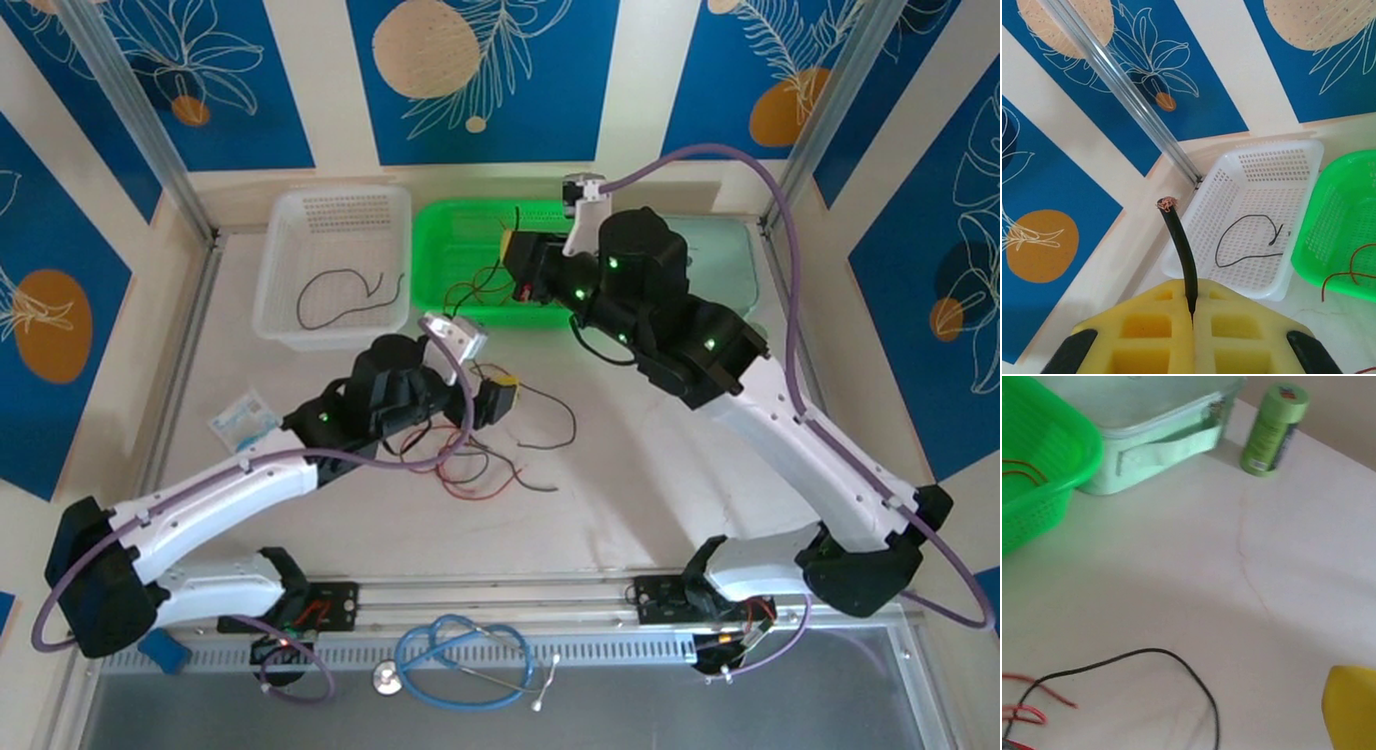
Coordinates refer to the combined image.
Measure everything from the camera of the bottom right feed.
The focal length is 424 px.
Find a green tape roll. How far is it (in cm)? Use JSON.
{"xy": [1275, 425], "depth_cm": 48.5}
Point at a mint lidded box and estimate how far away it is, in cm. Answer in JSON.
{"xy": [1130, 382], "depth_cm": 49.4}
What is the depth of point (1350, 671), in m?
0.09
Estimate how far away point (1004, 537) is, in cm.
37.3
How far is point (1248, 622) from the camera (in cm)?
39.5
